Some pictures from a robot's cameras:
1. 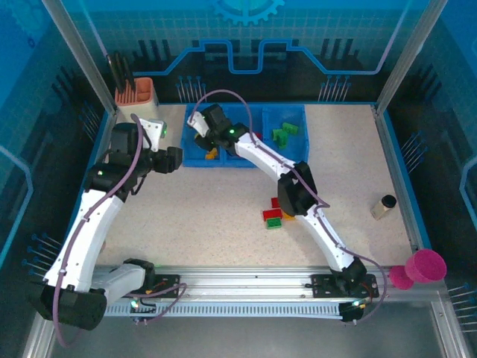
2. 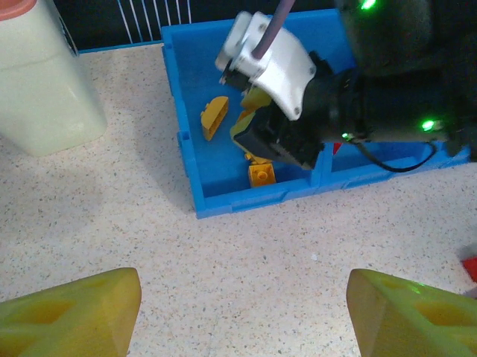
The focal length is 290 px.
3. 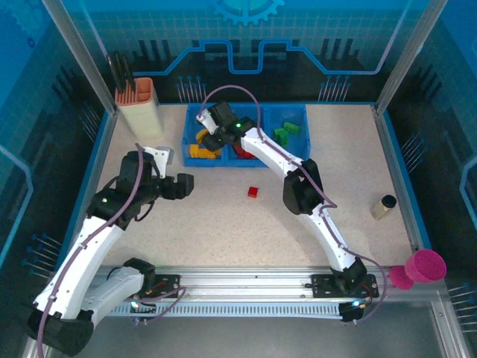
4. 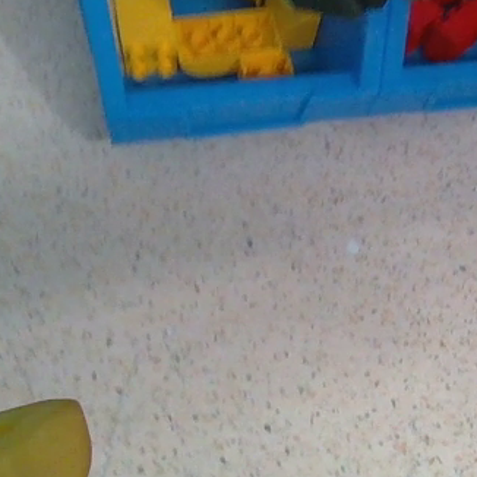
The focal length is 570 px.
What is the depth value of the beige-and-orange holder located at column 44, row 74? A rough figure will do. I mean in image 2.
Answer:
30 cm
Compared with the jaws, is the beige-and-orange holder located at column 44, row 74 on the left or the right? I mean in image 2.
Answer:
left
